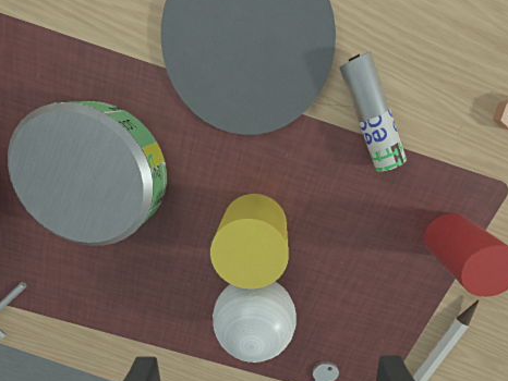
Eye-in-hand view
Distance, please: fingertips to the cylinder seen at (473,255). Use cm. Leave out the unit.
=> 13
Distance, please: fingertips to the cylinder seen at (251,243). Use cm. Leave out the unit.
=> 8
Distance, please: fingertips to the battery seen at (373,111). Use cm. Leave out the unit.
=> 15
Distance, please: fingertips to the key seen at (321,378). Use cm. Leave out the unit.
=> 19
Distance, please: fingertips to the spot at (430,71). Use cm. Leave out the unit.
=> 19
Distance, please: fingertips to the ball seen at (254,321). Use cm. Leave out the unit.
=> 9
